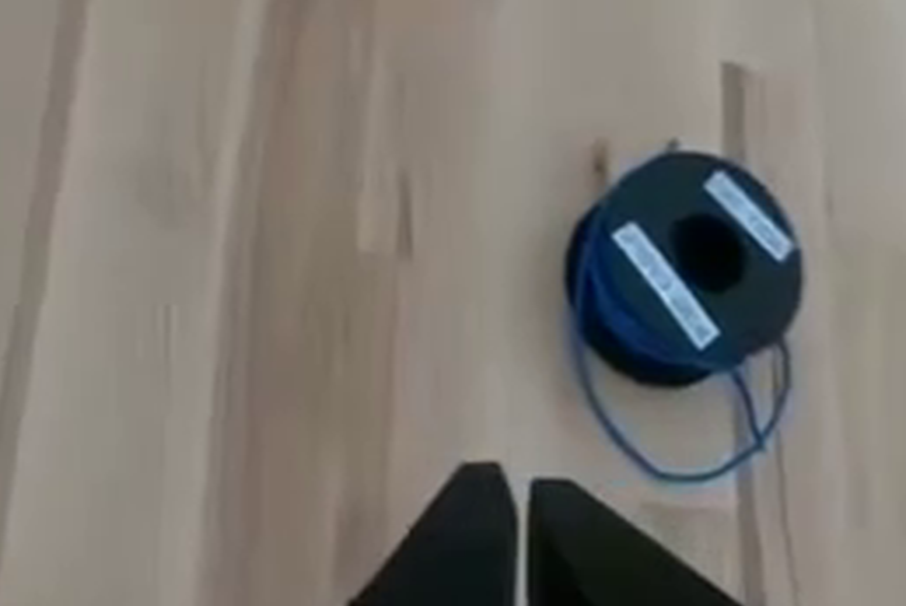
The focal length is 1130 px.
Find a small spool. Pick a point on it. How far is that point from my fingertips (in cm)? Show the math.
Where the fingertips would meet: pixel (524, 519), depth ≈ 10.9 cm
Small spool: pixel (683, 299), depth ≈ 33.6 cm
Forward = object depth - fingertip depth = 33.6 - 10.9 = 22.7 cm
Right of the fingertips ≈ 6.9 cm
Down from the fingertips ≈ -2.6 cm
Total distance = √(forward² + right² + down²) = √(22.7² + 6.9² + (-2.6)²) = 23.9 cm
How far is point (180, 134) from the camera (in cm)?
33.2
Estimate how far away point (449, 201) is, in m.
0.358
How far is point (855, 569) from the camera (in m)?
0.376
